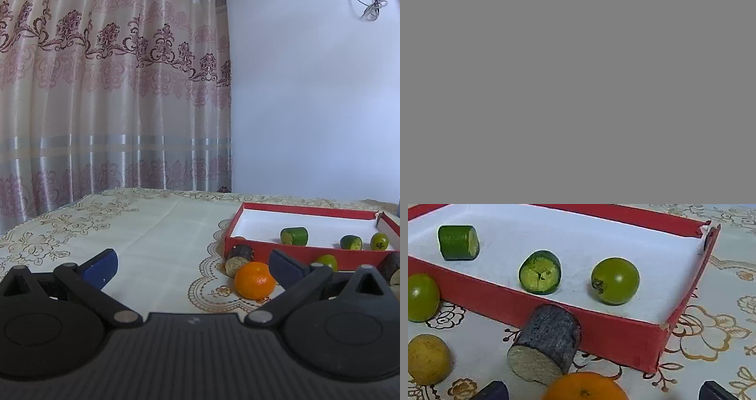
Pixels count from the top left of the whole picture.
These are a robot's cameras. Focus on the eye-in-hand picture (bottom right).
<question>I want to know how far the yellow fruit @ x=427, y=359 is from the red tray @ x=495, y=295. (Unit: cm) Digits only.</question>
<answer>6.3</answer>
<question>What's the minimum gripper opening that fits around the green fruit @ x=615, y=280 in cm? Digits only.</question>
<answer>3.5</answer>
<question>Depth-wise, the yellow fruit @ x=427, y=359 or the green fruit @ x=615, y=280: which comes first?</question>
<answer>yellow fruit</answer>
